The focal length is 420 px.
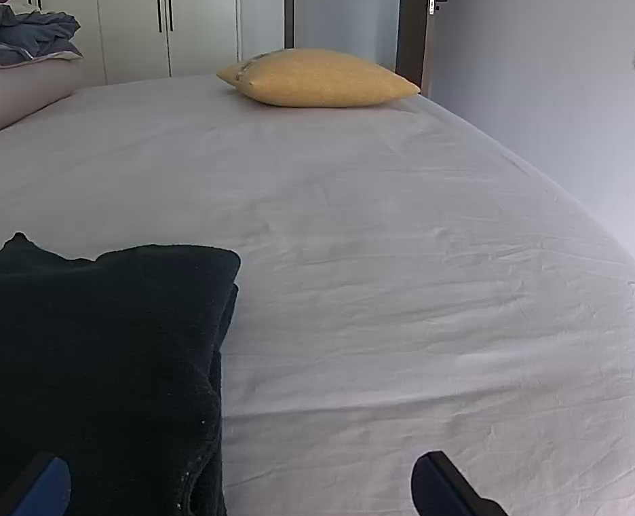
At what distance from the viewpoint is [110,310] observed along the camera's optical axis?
233 mm

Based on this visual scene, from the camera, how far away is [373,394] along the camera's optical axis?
0.256 metres

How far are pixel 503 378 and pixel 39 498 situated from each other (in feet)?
0.954

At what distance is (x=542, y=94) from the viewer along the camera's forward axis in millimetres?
1726

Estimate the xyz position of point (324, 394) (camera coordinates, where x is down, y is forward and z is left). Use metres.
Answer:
(0.084, 0.252, -0.006)

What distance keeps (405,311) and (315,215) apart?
185 mm

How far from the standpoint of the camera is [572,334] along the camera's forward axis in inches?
13.11

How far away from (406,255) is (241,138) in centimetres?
46.3

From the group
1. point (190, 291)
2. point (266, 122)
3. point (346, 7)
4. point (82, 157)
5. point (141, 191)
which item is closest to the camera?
point (190, 291)

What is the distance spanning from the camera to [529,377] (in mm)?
281

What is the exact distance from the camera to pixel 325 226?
456mm

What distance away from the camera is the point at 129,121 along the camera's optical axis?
0.904 m

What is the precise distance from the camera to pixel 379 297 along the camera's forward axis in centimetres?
35.0

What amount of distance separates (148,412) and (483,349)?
245 mm

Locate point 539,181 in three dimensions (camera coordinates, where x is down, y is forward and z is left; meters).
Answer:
(-0.156, 0.700, -0.420)

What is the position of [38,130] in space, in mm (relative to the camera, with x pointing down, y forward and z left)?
(-380, 904, 716)

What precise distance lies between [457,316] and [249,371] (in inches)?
7.07

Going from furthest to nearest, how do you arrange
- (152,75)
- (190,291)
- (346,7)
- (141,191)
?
(346,7)
(152,75)
(141,191)
(190,291)

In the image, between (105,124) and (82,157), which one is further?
(105,124)

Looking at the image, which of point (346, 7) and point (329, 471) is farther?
point (346, 7)

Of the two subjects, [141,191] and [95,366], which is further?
[141,191]

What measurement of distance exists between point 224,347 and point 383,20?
10.860 feet

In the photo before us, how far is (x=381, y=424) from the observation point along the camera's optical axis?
0.235m
